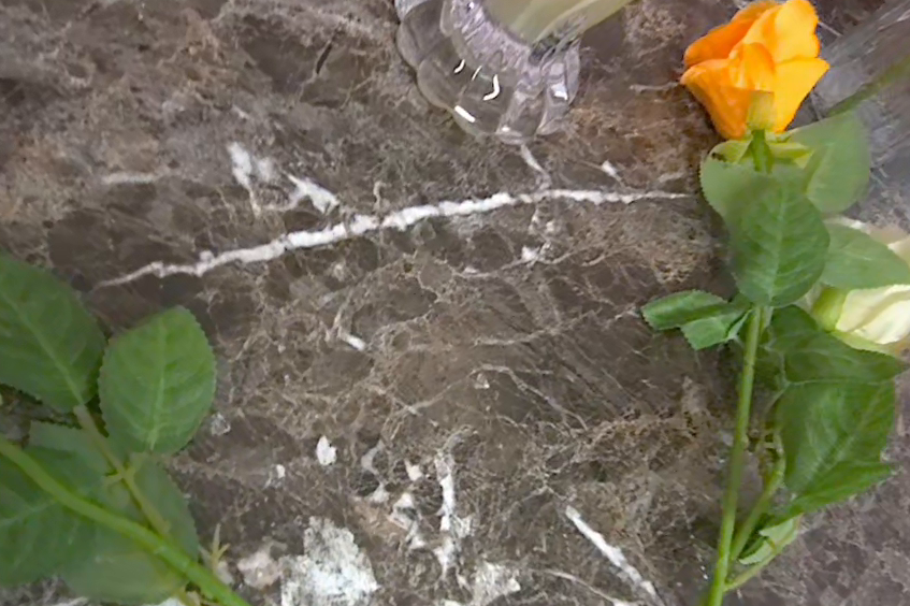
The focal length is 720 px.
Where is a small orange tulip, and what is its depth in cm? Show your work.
Location: (761, 54)
Endpoints: (731, 20), (795, 114)
Span in the image = sqrt((795 - 731)**2 + (114 - 20)**2) = 114 px
Physical span ~ 5.4 cm
Depth = focal length * physical span / span in the image = 720 * 5.4 / 114 = 34.1 cm
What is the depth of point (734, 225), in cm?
34.8
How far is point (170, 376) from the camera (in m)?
0.220
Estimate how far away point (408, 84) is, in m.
0.309
